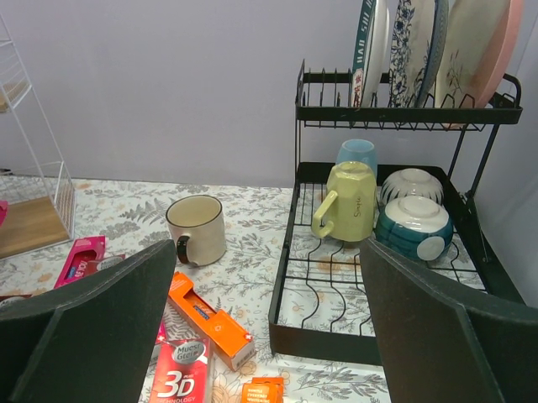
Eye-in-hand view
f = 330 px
**To bring the cream mug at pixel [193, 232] over to the black dish rack at pixel [345, 337], does the robot need to move it down or up in the image?
A) down B) up**
A

**Seen from the wrist camera, is moving the tooth-marked red carton at pixel [183, 364] toward the black dish rack at pixel [345, 337] a move to the right or to the left?
A) right B) left**
A

**vertically in the picture, does the tooth-marked red carton at pixel [183, 364] go down or up to reach the cream mug?
A) up B) down**
A

